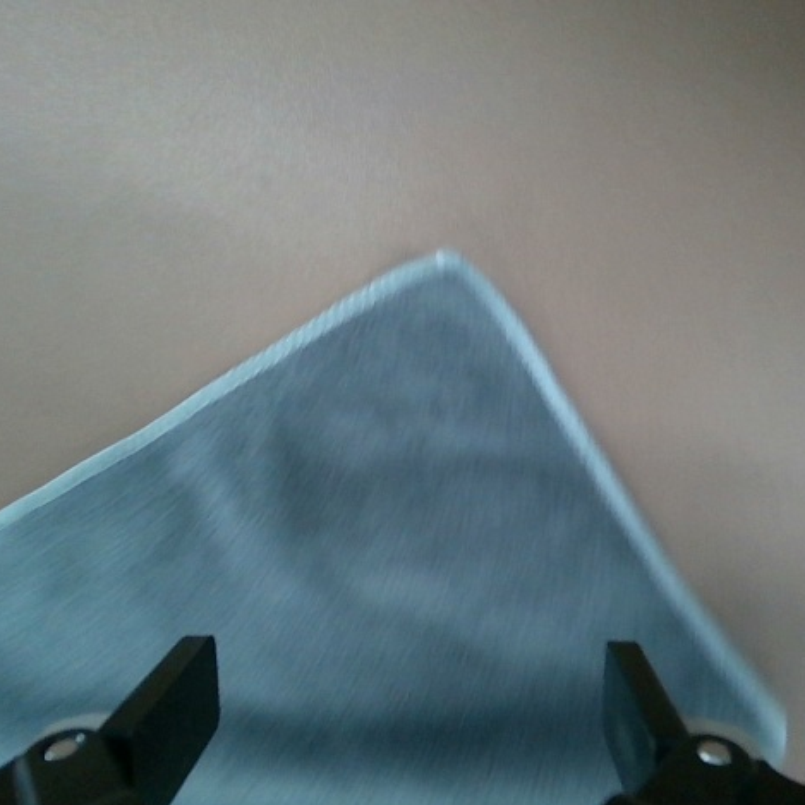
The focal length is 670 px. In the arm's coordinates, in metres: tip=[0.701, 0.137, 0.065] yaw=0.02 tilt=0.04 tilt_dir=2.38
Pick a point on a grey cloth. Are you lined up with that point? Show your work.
Grey cloth: at (405, 541)
Spot straight below the gripper: (434, 570)
Error right in the picture ≈ -0.010 m
Error up in the picture ≈ 0.010 m
Picture right, in the arm's axes = (cos(yaw), sin(yaw)) = (cos(0.02), sin(0.02)) = (1.000, 0.020)
Picture up, in the arm's axes = (-sin(yaw), cos(yaw)) = (-0.020, 1.000)
Move = error right * picture right + error up * picture up = -0.010 * (1.000, 0.020) + 0.010 * (-0.020, 1.000) = (-0.010, 0.010) m
Goal = tip + move = (0.701, 0.137) + (-0.010, 0.010) = (0.691, 0.147) m
Distance to move = sqrt((-0.010)^2 + 0.010^2) = 0.014 m
Lined up (within 0.02 m)? 0.014 < 0.02, so yes
